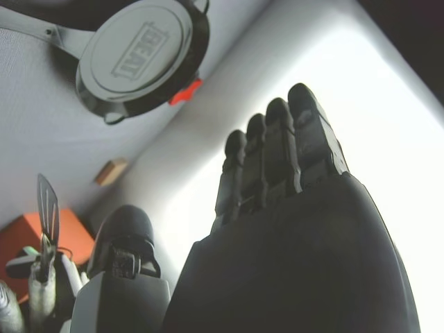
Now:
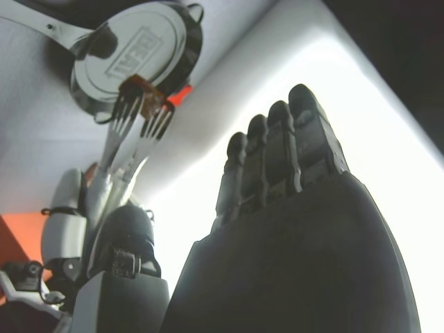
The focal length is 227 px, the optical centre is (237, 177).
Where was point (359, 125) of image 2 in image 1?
[380, 114]
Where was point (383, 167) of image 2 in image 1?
[407, 159]
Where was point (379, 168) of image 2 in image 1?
[401, 159]
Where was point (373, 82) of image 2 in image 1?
[396, 66]
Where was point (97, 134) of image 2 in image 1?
[109, 135]
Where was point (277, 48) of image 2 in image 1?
[290, 34]
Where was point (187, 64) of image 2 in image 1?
[195, 58]
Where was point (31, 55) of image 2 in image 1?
[35, 61]
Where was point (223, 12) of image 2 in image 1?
[231, 0]
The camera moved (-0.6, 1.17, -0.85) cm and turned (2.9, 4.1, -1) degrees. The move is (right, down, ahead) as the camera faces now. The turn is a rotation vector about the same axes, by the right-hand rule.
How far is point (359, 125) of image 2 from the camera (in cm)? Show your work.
Match in image 1: (380, 114)
Lens distortion: small
Without the rotation = (380, 114) rotated by (-2.9, -4.1, 1) degrees = (358, 131)
Shift in y = 131 - 125 = 6 px, too small to triangulate
Depth ≈ 40.9 cm
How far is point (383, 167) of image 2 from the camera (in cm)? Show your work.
Match in image 1: (407, 159)
Lens distortion: small
Without the rotation = (407, 159) rotated by (-2.9, -4.1, 1) degrees = (383, 174)
Shift in y = 174 - 167 = 7 px, too small to triangulate
Depth ≈ 41.2 cm
